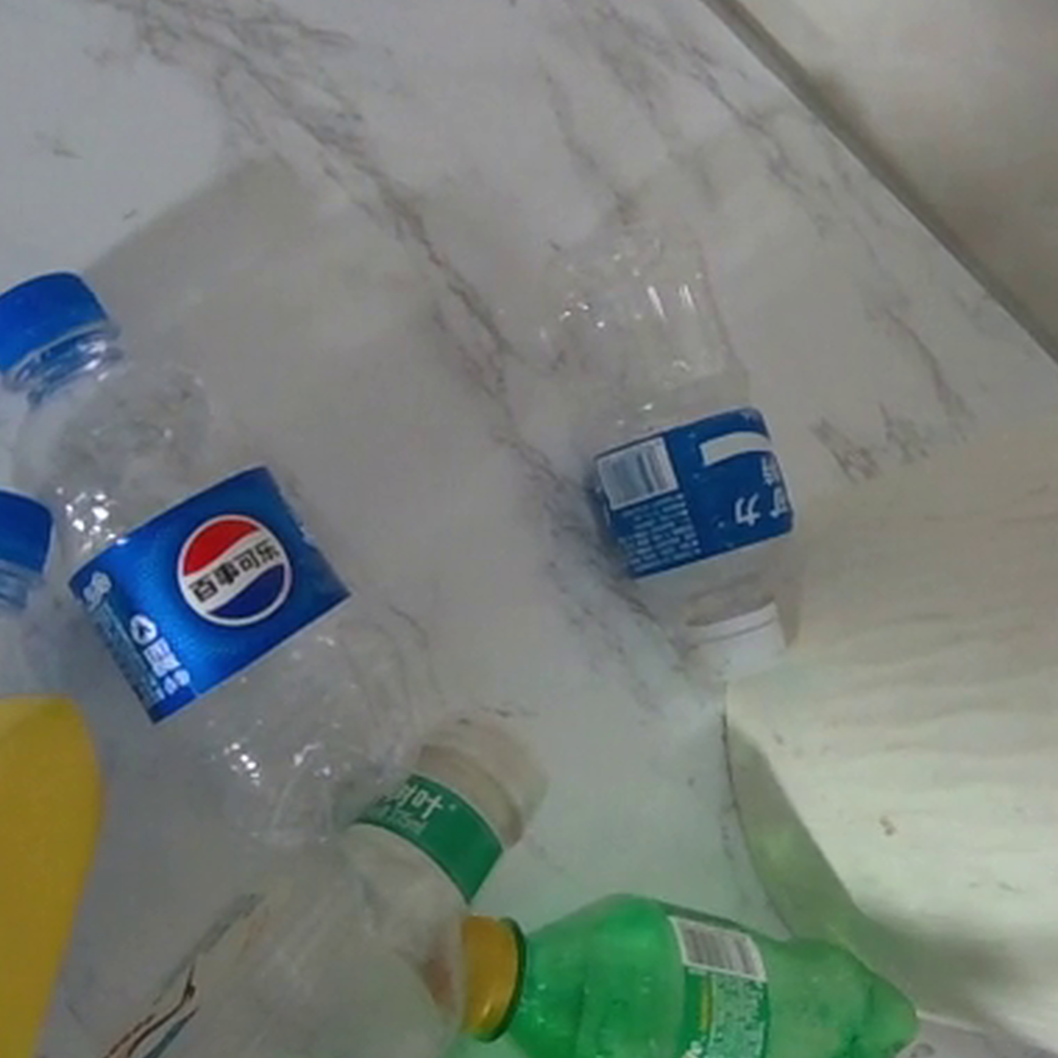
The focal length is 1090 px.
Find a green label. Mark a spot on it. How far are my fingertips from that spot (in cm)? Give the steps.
Where the fingertips would meet: pixel (591, 761), depth: about 9.5 cm
Green label: pixel (427, 814), depth: about 29.3 cm
Forward = object depth - fingertip depth = 29.3 - 9.5 = 19.8 cm
Right of the fingertips: about -4.2 cm
Down from the fingertips: about 7.6 cm
Distance = sqrt(forward^2 + right^2 + down^2) = sqrt(19.8^2 + (-4.2)^2 + 7.6^2) = 21.6 cm
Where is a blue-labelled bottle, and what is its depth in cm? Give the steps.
Location: (686, 474)
Edges: (588, 476), (763, 418)
Size in pixels = sqrt((763 - 588)^2 + (476 - 418)^2) = 184 px
Actual size: about 6.4 cm
Distance from the camera = focal length * actual size / size in pixels = 1090 * 6.4 / 184 = 37.9 cm
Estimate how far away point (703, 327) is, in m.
0.379
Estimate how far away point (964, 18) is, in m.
0.538
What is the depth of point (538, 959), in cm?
31.0
